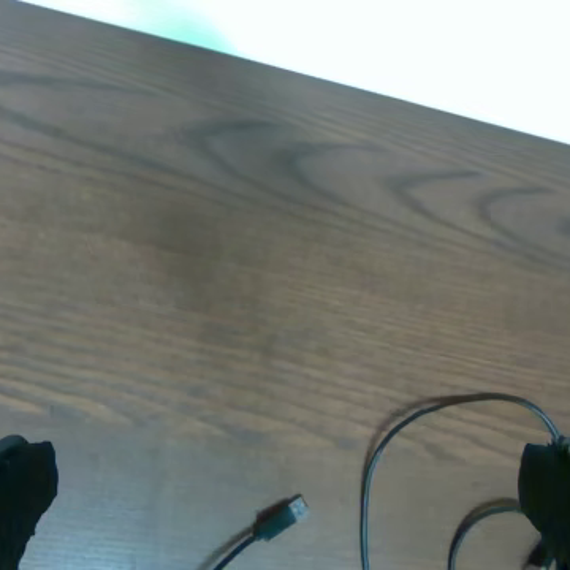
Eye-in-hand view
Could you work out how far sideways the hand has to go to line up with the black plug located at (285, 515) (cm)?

Left by 0.4cm

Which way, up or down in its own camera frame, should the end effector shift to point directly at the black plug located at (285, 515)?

Down

